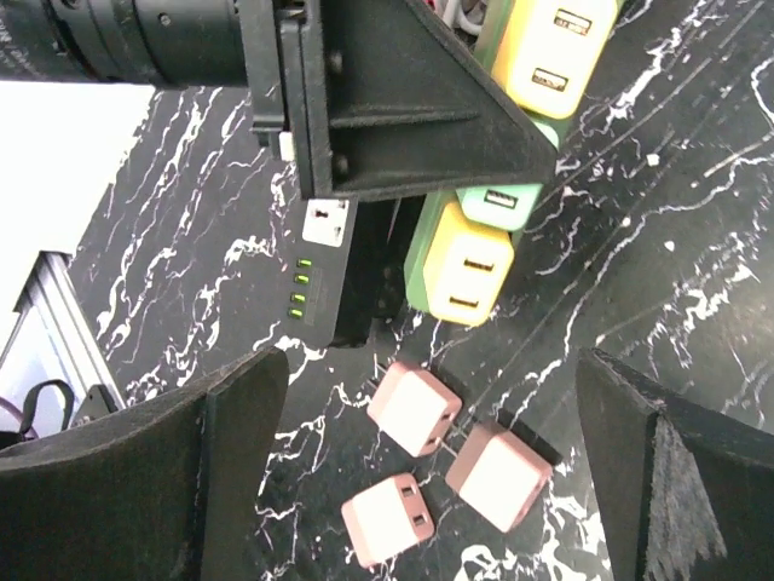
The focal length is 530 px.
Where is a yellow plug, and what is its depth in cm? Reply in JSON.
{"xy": [471, 254], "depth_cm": 19.9}
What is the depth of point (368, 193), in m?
0.164
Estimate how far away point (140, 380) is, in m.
0.509
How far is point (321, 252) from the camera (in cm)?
31.3
